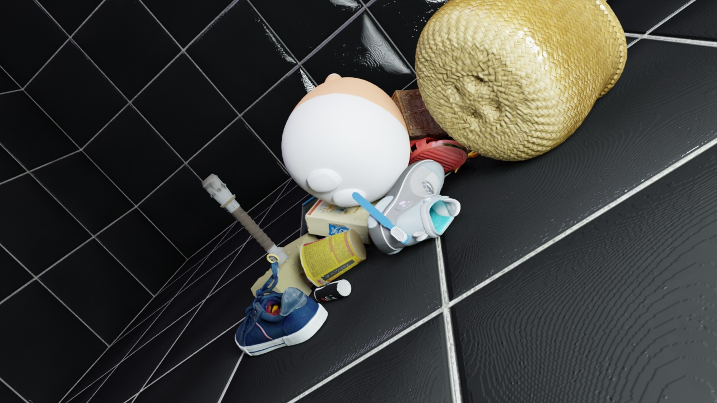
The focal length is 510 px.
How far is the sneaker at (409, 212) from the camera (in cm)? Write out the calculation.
Opposite edges: (441, 165), (373, 244)
Actual size across the line of sight: about 19.1 cm
Apparent size = sqrt((441 - 373)^2 + (244 - 165)^2) = 104 px
Depth = focal length * actual size / apparent size = 510 * 19.1 / 104 = 93.7 cm
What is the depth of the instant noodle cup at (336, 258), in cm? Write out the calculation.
Opposite edges: (302, 268), (365, 247)
Actual size across the line of sight: about 13.5 cm
Apparent size = sqrt((365 - 302)^2 + (268 - 247)^2) = 66 px
Depth = focal length * actual size / apparent size = 510 * 13.5 / 66 = 104.3 cm
